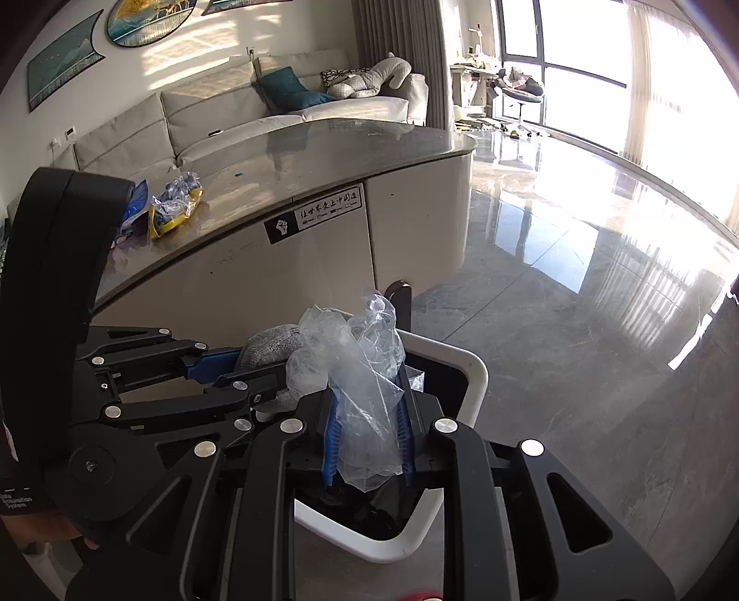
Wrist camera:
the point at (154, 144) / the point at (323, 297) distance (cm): 192.2
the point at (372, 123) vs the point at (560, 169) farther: point at (560, 169)
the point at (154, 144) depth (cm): 124.3
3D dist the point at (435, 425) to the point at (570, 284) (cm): 87.7
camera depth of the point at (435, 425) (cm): 7.7
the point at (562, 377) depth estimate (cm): 50.3
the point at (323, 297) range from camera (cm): 37.1
